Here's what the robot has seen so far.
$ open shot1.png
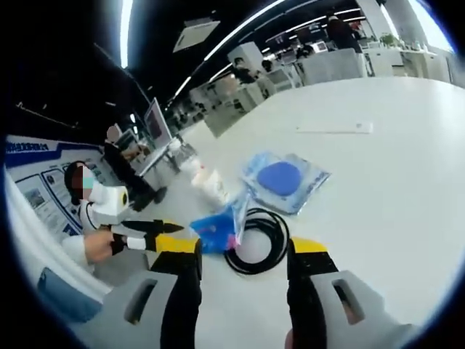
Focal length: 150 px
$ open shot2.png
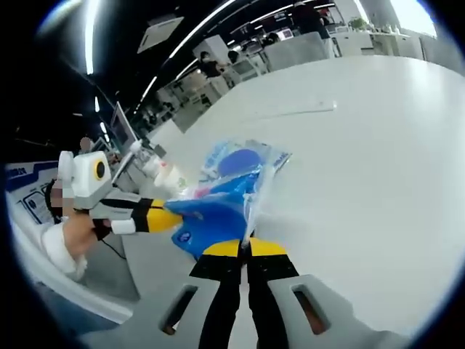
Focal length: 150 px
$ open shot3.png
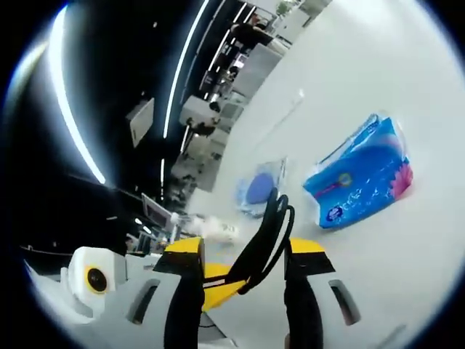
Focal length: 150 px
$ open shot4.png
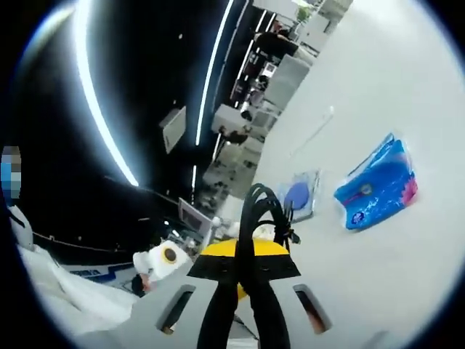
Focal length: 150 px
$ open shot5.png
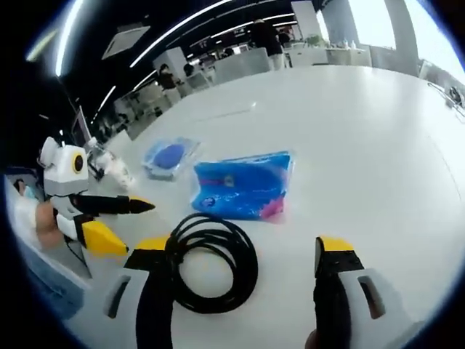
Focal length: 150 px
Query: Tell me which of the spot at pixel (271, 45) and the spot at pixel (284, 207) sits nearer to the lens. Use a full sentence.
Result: In the depth comparison of the spot at pixel (271, 45) and the spot at pixel (284, 207), the closer one is the spot at pixel (284, 207).
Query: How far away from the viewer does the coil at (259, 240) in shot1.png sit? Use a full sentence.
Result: Seen from the camera, the coil at (259, 240) in shot1.png lies at a depth of 9.2 inches.
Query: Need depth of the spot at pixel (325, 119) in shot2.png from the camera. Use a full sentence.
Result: In camera coordinates, the spot at pixel (325, 119) in shot2.png has a depth of 11.2 inches.
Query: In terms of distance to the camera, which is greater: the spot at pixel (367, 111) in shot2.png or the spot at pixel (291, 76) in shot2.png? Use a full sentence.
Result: Between the spot at pixel (291, 76) in shot2.png and the spot at pixel (367, 111) in shot2.png, the one that lies farther from the camera is the spot at pixel (291, 76) in shot2.png.
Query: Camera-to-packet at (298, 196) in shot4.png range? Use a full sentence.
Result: The distance between the camera and the packet at (298, 196) in shot4.png comes out to 14.4 inches.
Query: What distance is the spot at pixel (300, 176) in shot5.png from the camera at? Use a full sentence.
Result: Relative to the camera, the spot at pixel (300, 176) in shot5.png sits at a depth of 7.6 inches.
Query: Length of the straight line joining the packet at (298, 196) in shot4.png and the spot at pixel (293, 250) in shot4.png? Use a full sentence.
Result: The spot at pixel (293, 250) in shot4.png lies at a distance from the packet at (298, 196) in shot4.png of about 5.3 inches.
